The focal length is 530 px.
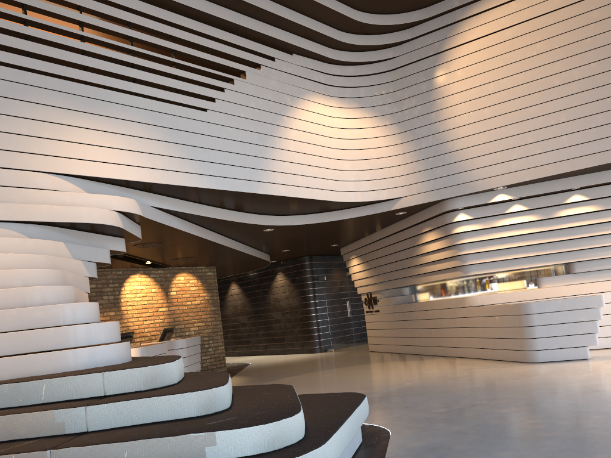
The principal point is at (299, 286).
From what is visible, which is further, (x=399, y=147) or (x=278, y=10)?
(x=399, y=147)

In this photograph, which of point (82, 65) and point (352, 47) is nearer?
point (82, 65)

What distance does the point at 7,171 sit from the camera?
5.14 meters

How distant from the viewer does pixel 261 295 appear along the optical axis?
52.0 feet

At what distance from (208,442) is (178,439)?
0.55ft

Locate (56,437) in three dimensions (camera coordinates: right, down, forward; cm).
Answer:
(-151, 94, 327)

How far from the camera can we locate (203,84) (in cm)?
703

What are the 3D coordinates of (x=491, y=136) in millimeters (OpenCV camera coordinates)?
(2953, -2295, 8066)

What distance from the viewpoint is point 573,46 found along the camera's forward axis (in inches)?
294

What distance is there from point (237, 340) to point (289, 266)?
338cm

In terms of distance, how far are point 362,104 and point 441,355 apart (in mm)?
4865

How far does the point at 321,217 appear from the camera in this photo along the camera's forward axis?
30.7 ft

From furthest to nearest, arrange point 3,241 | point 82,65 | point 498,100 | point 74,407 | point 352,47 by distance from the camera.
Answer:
point 352,47, point 498,100, point 82,65, point 3,241, point 74,407

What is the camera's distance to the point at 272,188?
7.61 metres

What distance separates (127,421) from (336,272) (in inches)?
438

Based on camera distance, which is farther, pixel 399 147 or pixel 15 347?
pixel 399 147

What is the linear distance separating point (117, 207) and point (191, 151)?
51.9 inches

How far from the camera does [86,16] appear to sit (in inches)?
234

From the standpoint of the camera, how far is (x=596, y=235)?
27.5 feet

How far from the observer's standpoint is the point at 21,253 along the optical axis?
16.2ft

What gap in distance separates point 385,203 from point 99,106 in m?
4.88

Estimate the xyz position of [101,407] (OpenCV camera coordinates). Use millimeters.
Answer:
(-1236, 762, 3290)

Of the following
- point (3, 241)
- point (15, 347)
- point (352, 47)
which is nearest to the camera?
point (15, 347)
